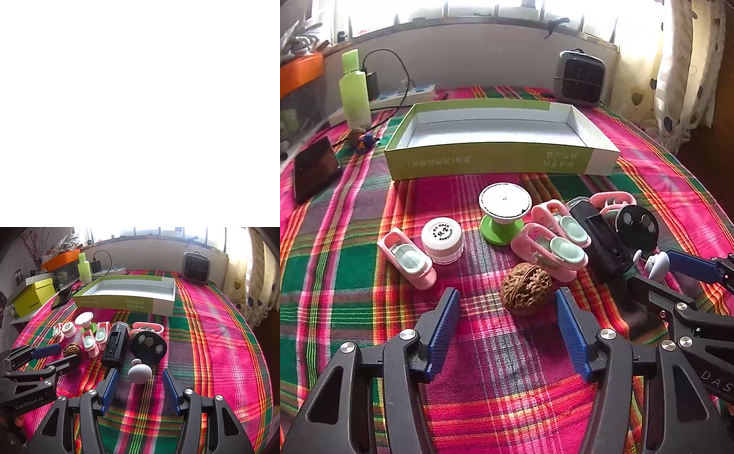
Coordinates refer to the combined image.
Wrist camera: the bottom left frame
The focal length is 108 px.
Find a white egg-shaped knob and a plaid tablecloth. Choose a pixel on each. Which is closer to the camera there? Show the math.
White egg-shaped knob: pixel (139, 373), depth ≈ 10.7 cm
Plaid tablecloth: pixel (218, 340), depth ≈ 15.3 cm
Comparison: 10.7 < 15.3
Closer: white egg-shaped knob
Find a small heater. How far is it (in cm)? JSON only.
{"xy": [196, 268], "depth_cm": 29.6}
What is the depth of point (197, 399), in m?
0.064
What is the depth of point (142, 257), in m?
0.477
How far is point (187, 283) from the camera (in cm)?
33.5
